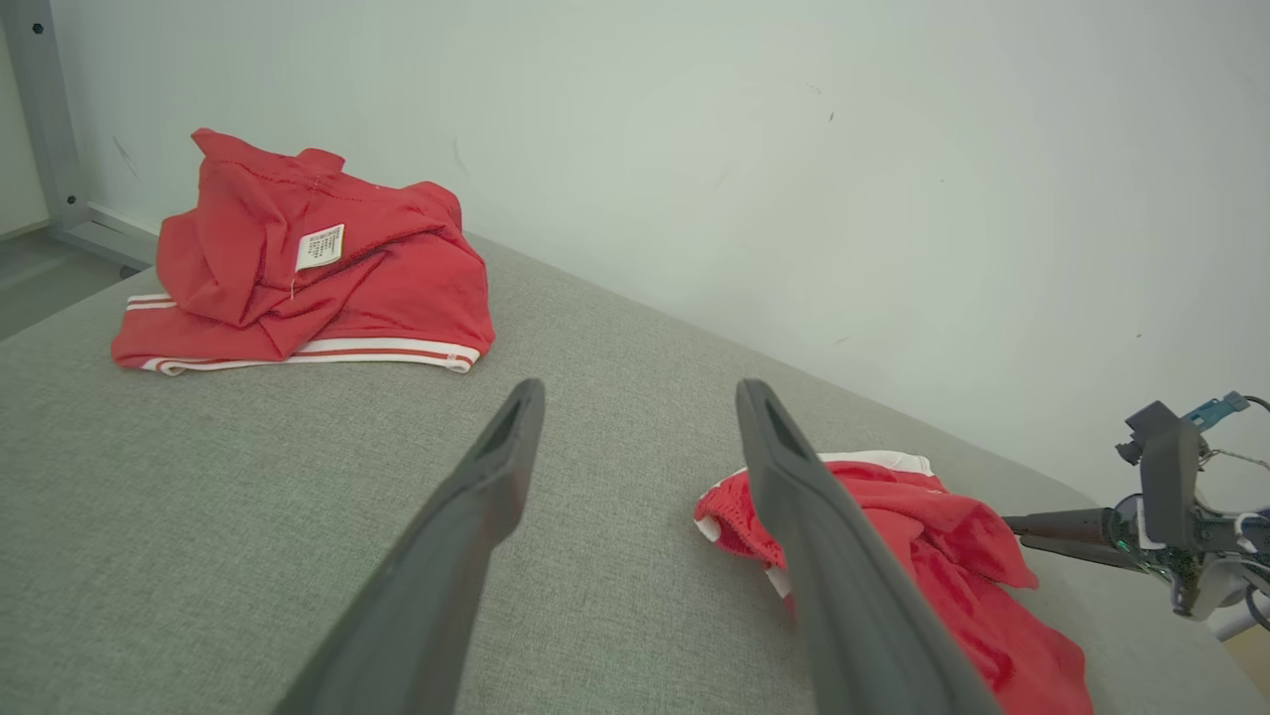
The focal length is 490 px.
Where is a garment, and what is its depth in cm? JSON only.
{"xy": [381, 299], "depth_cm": 28.9}
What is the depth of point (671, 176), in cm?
59.7
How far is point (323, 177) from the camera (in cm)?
30.3
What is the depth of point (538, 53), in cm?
54.5
